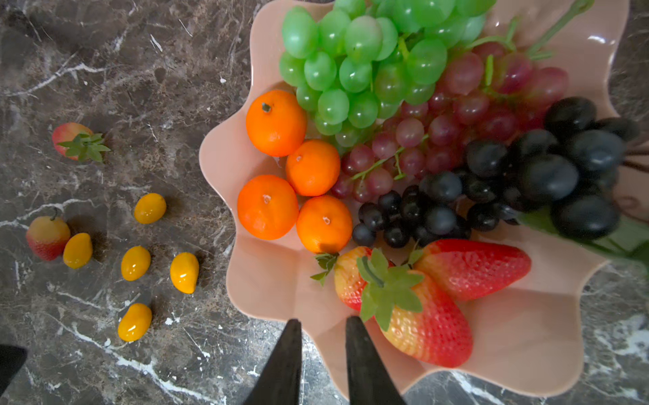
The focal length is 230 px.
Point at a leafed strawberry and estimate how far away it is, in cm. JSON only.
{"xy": [420, 318], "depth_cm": 11.8}
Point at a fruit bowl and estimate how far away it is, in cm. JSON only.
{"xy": [528, 346], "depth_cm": 11.8}
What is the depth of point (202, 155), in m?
0.160
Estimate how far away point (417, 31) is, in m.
0.118
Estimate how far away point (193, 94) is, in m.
0.247
